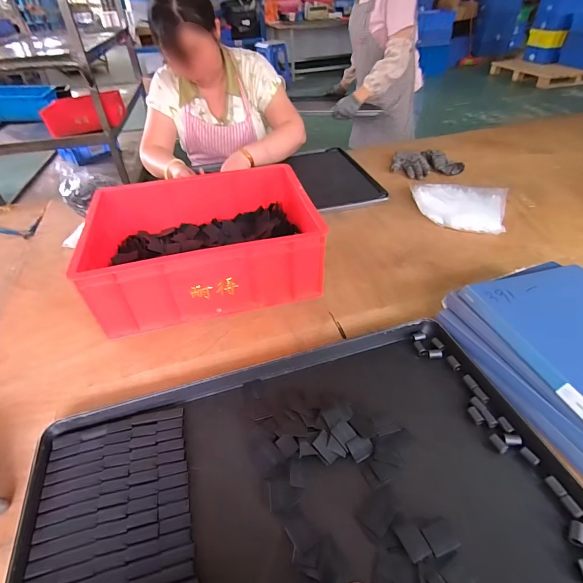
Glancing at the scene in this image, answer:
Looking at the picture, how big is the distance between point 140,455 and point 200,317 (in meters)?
0.243

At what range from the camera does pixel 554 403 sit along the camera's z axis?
44.9 centimetres

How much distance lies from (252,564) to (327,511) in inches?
3.65

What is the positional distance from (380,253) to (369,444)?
42.5cm

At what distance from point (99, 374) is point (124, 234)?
0.319 meters

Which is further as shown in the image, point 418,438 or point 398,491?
point 418,438

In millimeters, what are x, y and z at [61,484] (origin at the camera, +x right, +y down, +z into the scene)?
(-273, 228, 434)

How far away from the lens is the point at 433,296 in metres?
0.663

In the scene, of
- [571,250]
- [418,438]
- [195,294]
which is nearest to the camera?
[418,438]

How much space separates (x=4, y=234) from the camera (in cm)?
91.4

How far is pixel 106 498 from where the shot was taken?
0.419 meters

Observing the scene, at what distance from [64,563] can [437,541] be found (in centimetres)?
38.3

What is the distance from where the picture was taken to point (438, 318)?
0.584 meters

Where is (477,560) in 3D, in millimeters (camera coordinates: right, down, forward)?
(189, 273, 374)

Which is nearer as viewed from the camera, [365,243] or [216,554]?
[216,554]

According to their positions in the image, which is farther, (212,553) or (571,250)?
(571,250)

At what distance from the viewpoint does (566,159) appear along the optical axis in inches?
41.62

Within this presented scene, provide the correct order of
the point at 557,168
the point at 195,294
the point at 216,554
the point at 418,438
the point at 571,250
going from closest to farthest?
the point at 216,554 < the point at 418,438 < the point at 195,294 < the point at 571,250 < the point at 557,168

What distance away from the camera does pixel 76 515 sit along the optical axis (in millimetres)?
408

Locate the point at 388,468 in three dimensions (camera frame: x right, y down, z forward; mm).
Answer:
(117, 213, 441)

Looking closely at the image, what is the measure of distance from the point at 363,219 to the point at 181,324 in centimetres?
48.2

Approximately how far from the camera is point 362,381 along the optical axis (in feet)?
1.732

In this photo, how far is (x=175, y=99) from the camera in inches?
42.69
